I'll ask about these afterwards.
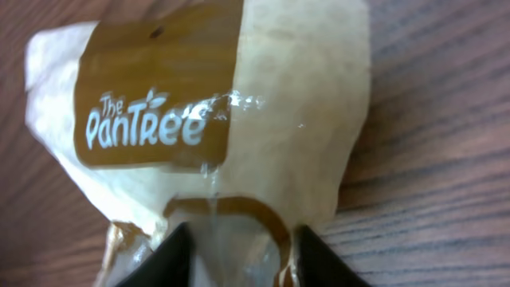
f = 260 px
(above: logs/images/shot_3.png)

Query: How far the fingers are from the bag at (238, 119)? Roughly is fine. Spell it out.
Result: Five centimetres
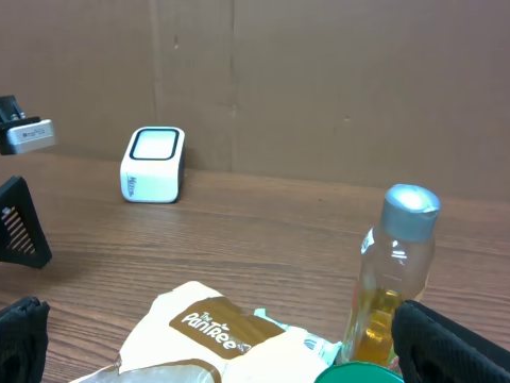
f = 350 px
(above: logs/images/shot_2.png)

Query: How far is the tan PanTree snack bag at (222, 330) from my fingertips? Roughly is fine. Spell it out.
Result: Seventeen centimetres
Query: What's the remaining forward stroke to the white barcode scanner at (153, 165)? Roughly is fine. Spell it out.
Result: Forty-two centimetres
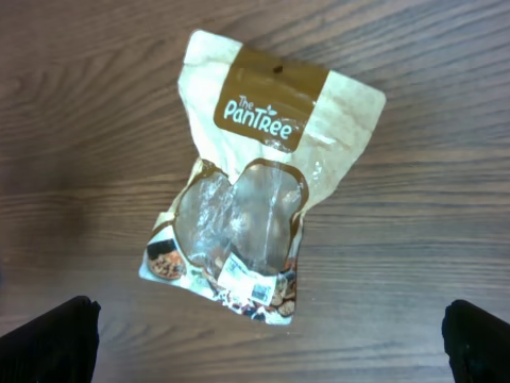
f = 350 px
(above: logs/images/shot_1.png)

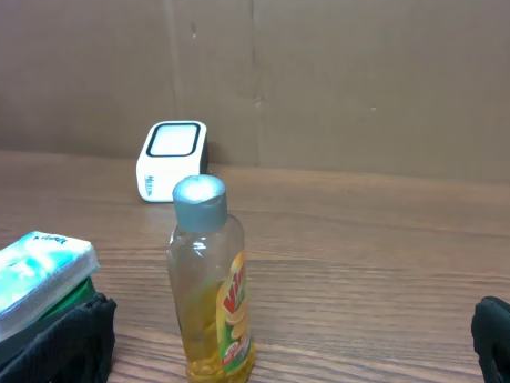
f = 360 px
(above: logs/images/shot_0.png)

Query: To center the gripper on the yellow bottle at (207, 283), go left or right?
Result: Left
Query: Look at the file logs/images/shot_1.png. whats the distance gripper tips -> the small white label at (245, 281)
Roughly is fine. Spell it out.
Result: Twenty centimetres
